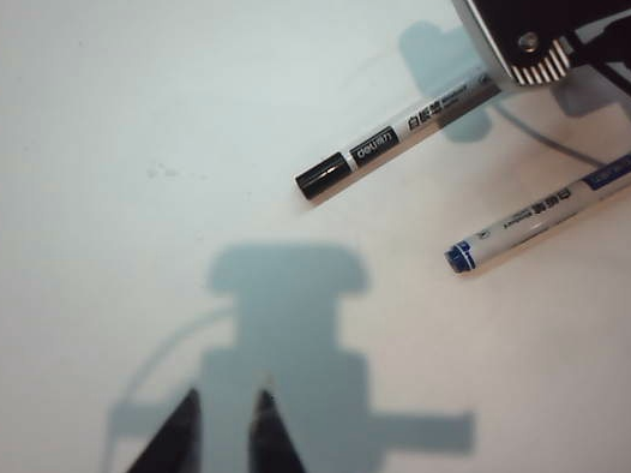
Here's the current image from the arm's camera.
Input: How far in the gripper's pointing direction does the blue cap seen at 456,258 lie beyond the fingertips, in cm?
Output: Roughly 17.8 centimetres ahead of the tips.
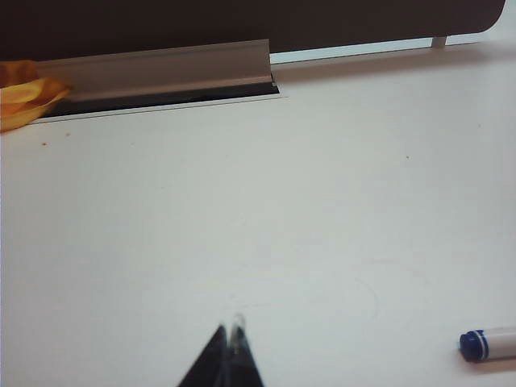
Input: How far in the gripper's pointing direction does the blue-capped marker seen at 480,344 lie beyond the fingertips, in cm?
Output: Roughly 7.2 centimetres ahead of the tips.
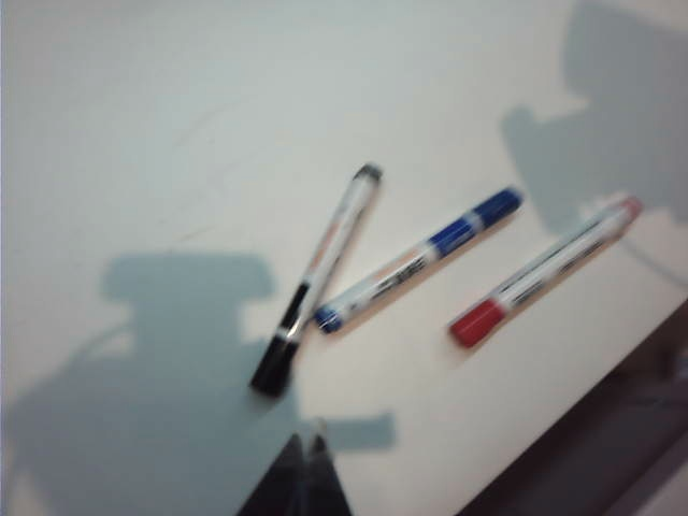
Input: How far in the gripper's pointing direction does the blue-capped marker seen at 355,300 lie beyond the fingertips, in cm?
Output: Roughly 16.1 centimetres ahead of the tips.
